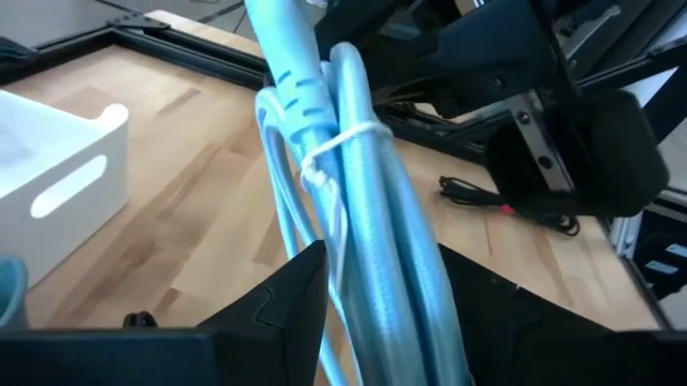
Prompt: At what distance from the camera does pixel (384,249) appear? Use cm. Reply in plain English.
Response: The z-distance from the camera to pixel (384,249) is 7.6 cm.

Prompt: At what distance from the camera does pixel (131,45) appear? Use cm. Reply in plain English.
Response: The z-distance from the camera to pixel (131,45) is 48.1 cm.

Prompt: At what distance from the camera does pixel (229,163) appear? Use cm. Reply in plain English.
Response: The z-distance from the camera to pixel (229,163) is 36.4 cm.

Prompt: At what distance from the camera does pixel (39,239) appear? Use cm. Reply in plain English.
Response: The z-distance from the camera to pixel (39,239) is 21.1 cm.

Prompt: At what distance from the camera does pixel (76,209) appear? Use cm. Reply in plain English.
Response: The z-distance from the camera to pixel (76,209) is 23.4 cm.

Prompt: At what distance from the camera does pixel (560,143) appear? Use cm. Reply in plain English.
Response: The z-distance from the camera to pixel (560,143) is 12.9 cm.

